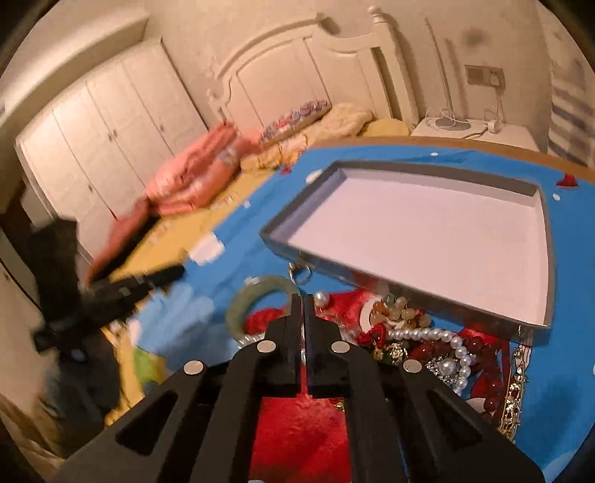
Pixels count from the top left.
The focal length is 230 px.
Say whether the surface at column 270, row 411 sits closer to the lens than the surface at column 219, row 304 does. Yes or no?
Yes.
Distance from the surface at column 467, row 331 to the surface at column 219, row 304? Use a full sentence.
distance from the surface at column 219, row 304 to the surface at column 467, row 331 is roughly 25.2 cm
Estimate how far from the lens the surface at column 399, row 65 is. Use a full sentence.
The surface at column 399, row 65 appears at a camera distance of 65.2 cm.
How far away does the surface at column 467, row 331 sit from the point where this was shot? Use a full sentence.
The distance between the lens and the surface at column 467, row 331 is 12.6 cm.
camera to the surface at column 287, row 351 distance pls
Use a full sentence.
Seen from the camera, the surface at column 287, row 351 lies at a depth of 7.8 cm.
Depth to the surface at column 440, row 196, please. Use a full sentence.
From the lens, the surface at column 440, row 196 is about 22.8 cm away.
